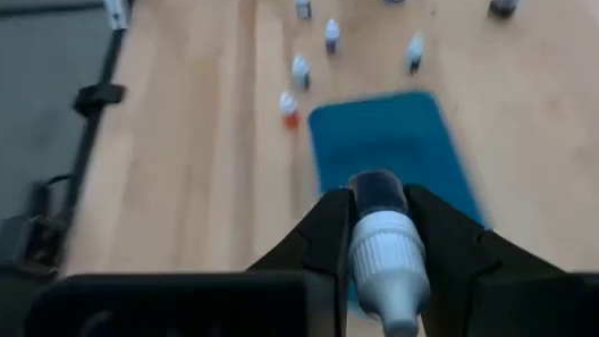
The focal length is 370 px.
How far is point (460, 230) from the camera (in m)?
0.074
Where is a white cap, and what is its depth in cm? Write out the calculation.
Pixel: (386, 246)
Endpoints: (354, 279), (424, 269)
Size in pixels = sqrt((424 - 354)^2 + (279 - 269)^2) = 71 px
Physical size: about 1.4 cm
Depth = focal length * physical size / size in pixels = 370 * 1.4 / 71 = 7.3 cm
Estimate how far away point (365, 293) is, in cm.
7.2
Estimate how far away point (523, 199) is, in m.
0.379
